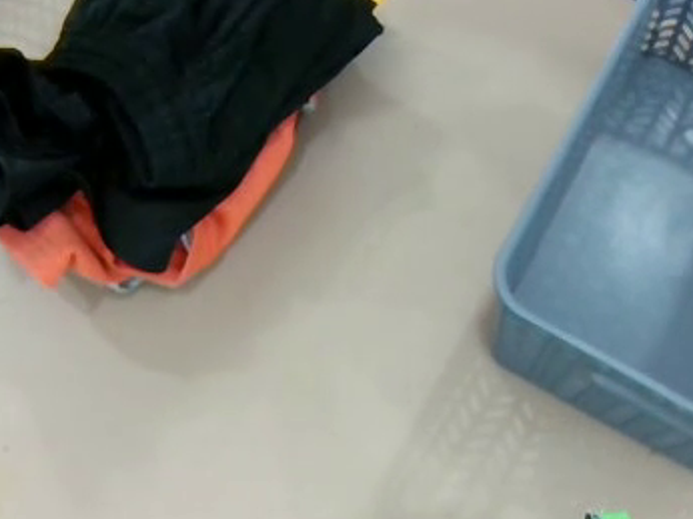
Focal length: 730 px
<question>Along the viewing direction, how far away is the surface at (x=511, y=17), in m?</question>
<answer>0.549 metres</answer>
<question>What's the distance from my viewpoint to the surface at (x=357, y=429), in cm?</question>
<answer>43.9 centimetres</answer>
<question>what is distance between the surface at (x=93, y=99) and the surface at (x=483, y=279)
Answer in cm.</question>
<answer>27.9 centimetres</answer>
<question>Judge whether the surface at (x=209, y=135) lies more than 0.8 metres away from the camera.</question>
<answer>no</answer>
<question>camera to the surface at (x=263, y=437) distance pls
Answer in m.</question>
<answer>0.442 metres</answer>
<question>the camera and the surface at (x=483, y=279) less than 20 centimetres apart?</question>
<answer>no</answer>
